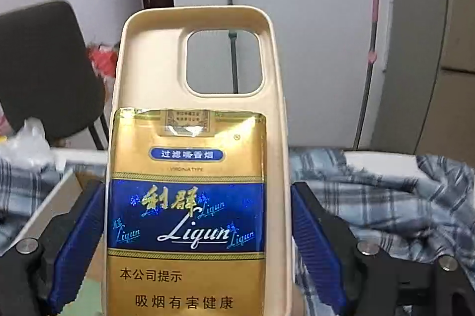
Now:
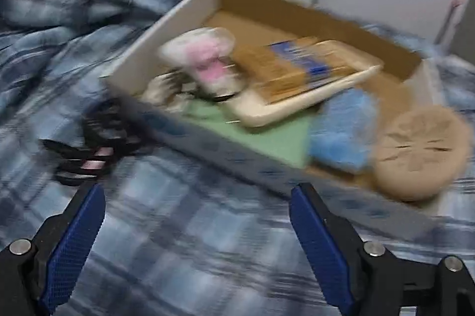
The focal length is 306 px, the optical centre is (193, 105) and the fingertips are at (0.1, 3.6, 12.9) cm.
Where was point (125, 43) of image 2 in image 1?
[9, 243]
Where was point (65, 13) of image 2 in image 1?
out of view
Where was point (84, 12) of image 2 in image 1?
out of view
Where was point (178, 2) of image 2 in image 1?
[41, 202]
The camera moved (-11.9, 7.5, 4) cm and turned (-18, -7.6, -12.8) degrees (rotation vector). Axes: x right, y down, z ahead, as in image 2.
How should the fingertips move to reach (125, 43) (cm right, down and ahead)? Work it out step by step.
In image 1: (9, 243)
Lens distortion: too large to triangulate
Depth by eye: about 29.2 cm
Right of the camera: about -6.7 cm
Down from the camera: about -6.2 cm
From the fingertips = (right, down, depth) - fingertips = (-6.7, -6.2, 29.2) - (0.1, 3.6, 12.9) = (-6.8, -9.8, 16.3) cm
Between the fingers? no
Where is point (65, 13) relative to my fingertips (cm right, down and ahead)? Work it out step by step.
In image 1: out of view, so can't triangulate
Depth by eye: about 26.6 cm
Right of the camera: about -12.3 cm
Down from the camera: about -8.9 cm
From the fingertips = (right, down, depth) - fingertips = (-12.3, -8.9, 26.6) - (0.1, 3.6, 12.9) = (-12.4, -12.5, 13.7) cm
Between the fingers? no
